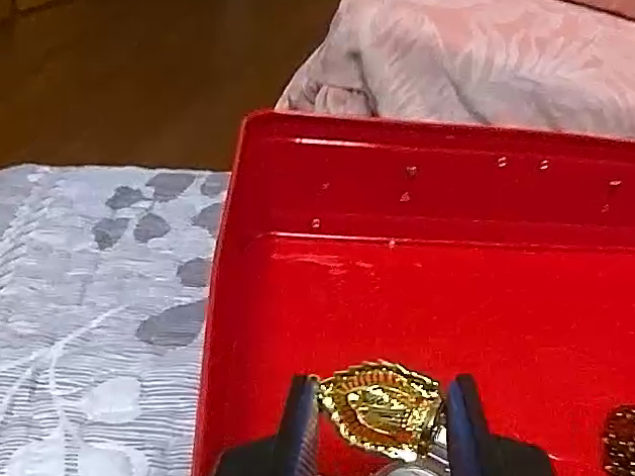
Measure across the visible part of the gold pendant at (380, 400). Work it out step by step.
True size ~ 2.0 cm
Edges: (380, 361), (380, 455)
Apparent size = 455 - 361 = 94 px
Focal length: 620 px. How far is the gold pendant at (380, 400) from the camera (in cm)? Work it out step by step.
Depth = focal length * true size / apparent size = 620 * 2.0 / 94 = 13.2 cm
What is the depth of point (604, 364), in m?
0.26
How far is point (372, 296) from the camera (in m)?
0.27
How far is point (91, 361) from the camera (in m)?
0.22
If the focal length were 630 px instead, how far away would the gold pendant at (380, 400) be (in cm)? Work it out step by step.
Depth = focal length * true size / apparent size = 630 * 2.0 / 94 = 13.4 cm
